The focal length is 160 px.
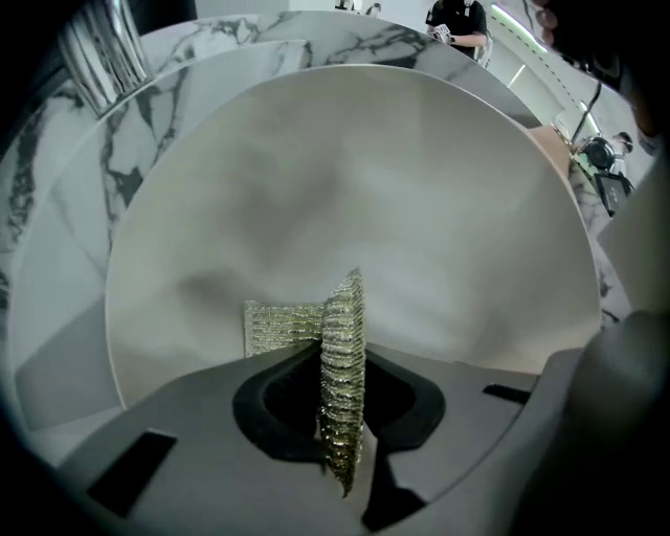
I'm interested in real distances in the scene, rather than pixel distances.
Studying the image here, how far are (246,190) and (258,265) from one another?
0.068 m

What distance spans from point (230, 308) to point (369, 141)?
0.191 metres

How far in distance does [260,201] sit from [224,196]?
0.038 m

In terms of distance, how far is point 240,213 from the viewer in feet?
0.395

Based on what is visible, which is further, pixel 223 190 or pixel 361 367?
pixel 223 190

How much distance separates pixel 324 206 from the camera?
12.3 centimetres

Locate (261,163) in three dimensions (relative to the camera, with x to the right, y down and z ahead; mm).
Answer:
(-65, -92, 122)

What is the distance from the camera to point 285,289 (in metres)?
0.118

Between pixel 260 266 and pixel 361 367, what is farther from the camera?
pixel 260 266

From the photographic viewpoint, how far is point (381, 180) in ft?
0.404

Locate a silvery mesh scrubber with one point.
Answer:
(281,327)

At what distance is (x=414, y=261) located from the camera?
12.1 centimetres

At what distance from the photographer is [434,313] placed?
118mm

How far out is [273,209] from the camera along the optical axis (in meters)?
0.121

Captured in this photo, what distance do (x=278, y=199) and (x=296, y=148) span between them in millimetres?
53

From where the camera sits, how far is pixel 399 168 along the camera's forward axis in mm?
123

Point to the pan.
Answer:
(347,188)

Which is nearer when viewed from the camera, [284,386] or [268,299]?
[284,386]

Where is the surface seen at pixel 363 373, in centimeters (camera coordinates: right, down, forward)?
(1.6, 5.7, 7.4)
